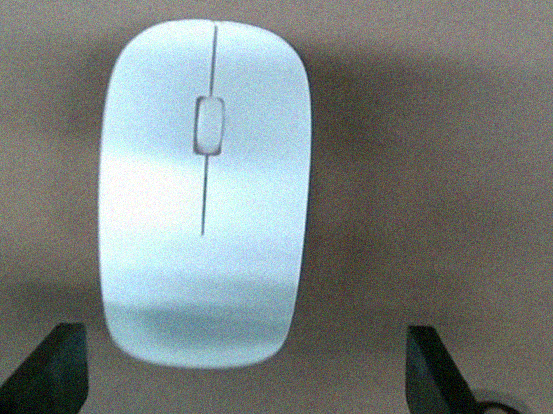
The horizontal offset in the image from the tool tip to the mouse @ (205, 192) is 1 cm to the left.
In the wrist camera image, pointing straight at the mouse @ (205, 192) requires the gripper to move up.
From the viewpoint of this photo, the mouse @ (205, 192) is 15 cm away.
